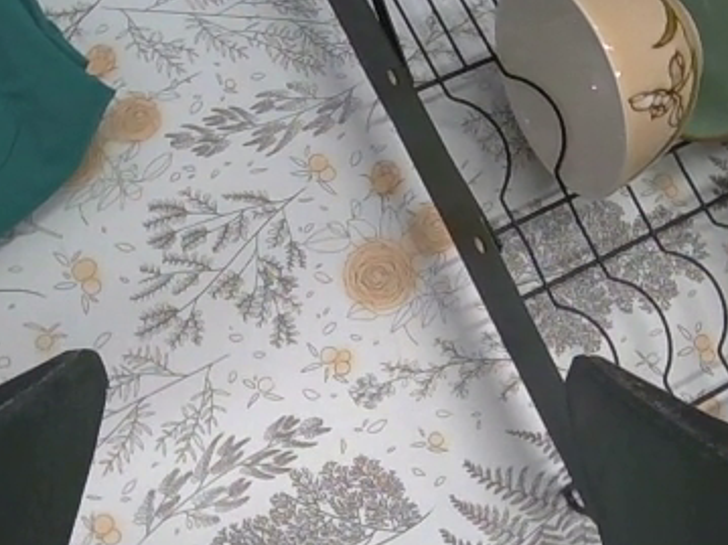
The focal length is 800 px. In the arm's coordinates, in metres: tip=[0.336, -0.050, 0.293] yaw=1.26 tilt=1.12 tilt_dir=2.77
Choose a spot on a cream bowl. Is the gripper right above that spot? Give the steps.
Cream bowl: pixel (593, 35)
Where the gripper would land: (278, 434)
Gap right in the picture ~ 0.126 m
Gap up in the picture ~ 0.161 m
Picture right, in the arm's axes = (cos(yaw), sin(yaw)) = (cos(1.26), sin(1.26)) = (0.306, 0.952)
Picture up, in the arm's axes = (-sin(yaw), cos(yaw)) = (-0.952, 0.306)
Move = gap right * picture right + gap up * picture up = 0.126 * (0.306, 0.952) + 0.161 * (-0.952, 0.306) = (-0.115, 0.169) m
New position = tip + move = (0.336, -0.050) + (-0.115, 0.169) = (0.221, 0.119) m
Distance to move = sqrt((-0.115)**2 + 0.169**2) = 0.204 m
Lined up (within 0.02 m)? 0.204 >= 0.02, so no
